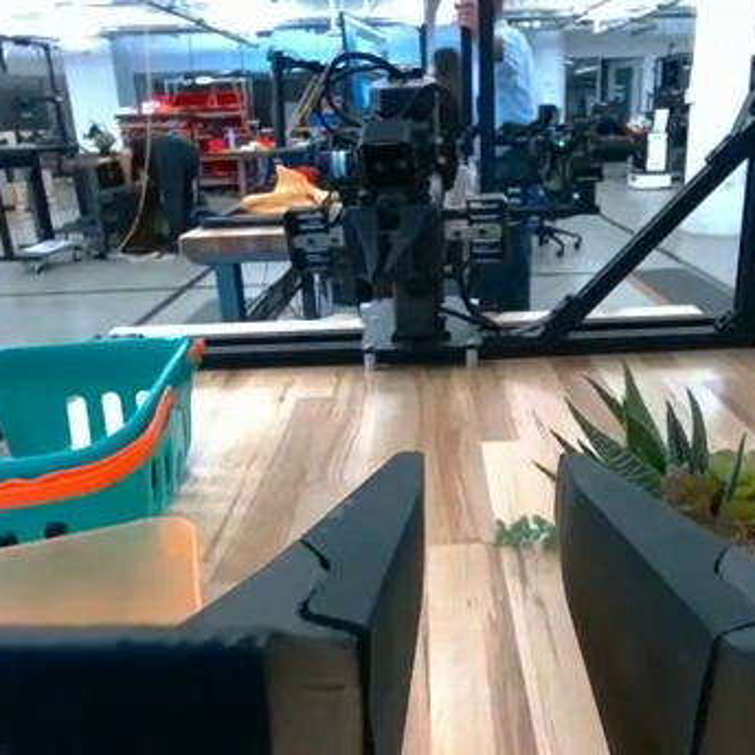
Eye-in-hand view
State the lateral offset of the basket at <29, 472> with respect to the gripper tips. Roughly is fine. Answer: 22 centimetres left, more or less.
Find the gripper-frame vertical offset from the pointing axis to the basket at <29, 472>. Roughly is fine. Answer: Move 12 centimetres down.
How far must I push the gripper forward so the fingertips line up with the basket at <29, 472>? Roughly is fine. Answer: Approximately 22 centimetres.
